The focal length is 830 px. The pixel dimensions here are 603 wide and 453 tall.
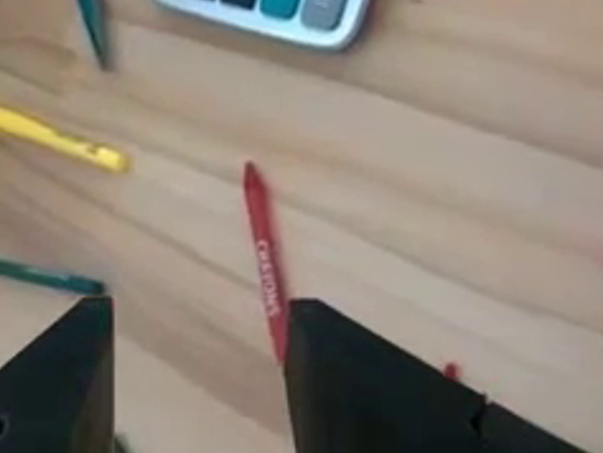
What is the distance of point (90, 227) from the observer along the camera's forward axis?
0.41 metres

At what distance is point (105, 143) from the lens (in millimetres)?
409

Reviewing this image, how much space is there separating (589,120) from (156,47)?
0.654 feet

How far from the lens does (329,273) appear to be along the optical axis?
0.35m

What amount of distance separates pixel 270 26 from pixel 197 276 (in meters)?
0.12

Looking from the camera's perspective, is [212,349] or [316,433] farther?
[212,349]

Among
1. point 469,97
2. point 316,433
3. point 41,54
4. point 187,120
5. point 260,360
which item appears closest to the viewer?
point 316,433

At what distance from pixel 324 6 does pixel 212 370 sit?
16.2 centimetres

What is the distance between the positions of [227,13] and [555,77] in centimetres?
14.0

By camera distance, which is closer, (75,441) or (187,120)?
(75,441)

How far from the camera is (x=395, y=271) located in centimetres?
33.5

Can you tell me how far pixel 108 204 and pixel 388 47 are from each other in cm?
15.5

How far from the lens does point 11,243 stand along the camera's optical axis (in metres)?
0.43

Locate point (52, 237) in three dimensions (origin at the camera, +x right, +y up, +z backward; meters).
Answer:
(-0.130, -0.006, -0.417)

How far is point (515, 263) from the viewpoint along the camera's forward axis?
31.6 centimetres

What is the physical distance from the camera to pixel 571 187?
0.31 metres

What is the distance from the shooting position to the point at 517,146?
0.32 meters

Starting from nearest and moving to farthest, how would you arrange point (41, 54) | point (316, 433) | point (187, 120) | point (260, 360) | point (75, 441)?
point (75, 441), point (316, 433), point (260, 360), point (187, 120), point (41, 54)

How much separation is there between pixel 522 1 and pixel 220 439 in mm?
213

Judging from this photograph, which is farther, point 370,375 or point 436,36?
point 436,36

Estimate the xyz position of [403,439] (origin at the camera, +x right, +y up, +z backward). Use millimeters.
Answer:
(8, -18, -75)

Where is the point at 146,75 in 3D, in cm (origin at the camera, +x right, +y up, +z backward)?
(-7.7, 7.5, -40.2)

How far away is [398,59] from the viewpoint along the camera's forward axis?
13.56 inches
